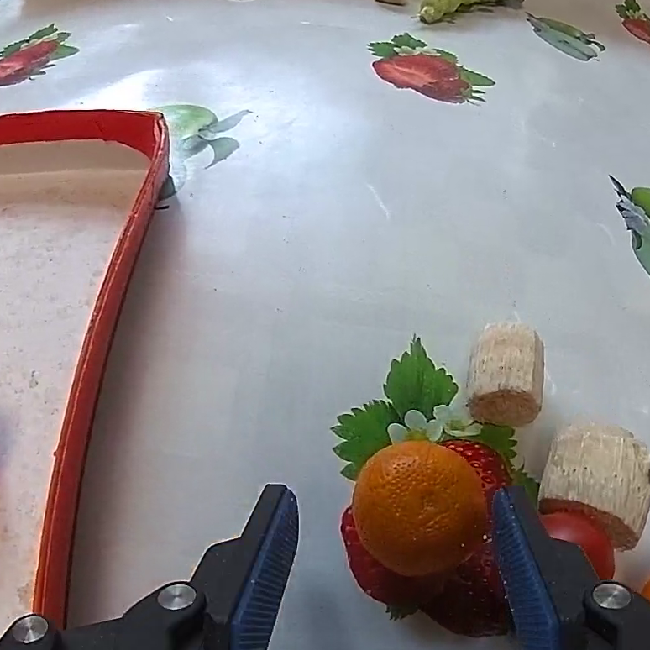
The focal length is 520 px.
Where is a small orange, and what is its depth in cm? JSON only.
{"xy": [420, 508], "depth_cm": 11.9}
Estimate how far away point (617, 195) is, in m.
0.25
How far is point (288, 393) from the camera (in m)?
0.16
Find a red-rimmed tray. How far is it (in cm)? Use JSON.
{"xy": [101, 351], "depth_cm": 13.3}
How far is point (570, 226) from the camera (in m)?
0.23
